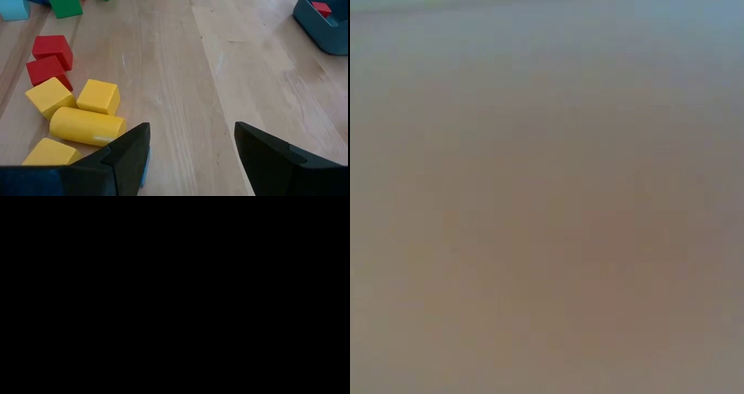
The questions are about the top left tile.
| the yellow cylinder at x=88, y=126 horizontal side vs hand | Left |
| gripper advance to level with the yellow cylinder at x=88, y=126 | 4 centimeters |
